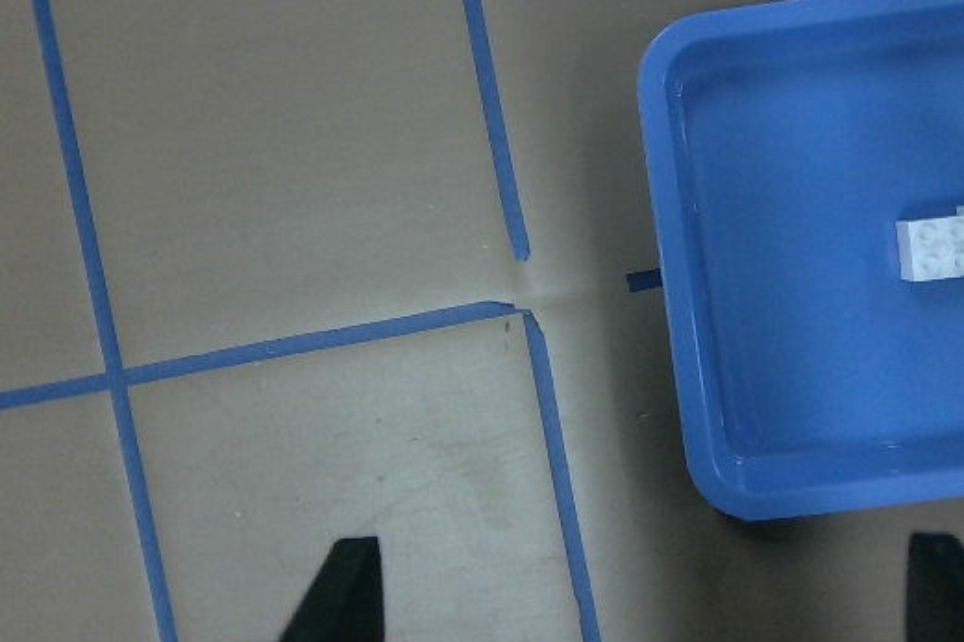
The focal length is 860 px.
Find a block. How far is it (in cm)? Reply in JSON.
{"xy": [933, 243], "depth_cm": 45.1}
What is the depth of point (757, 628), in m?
0.48
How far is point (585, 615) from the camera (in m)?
0.48
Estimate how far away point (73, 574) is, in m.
0.49
